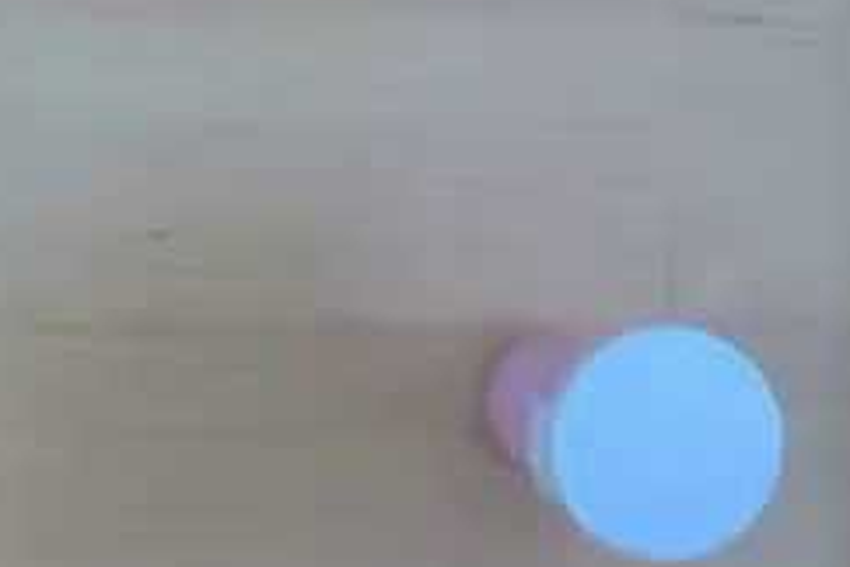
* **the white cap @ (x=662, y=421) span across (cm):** 2.7
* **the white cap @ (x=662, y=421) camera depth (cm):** 12.9
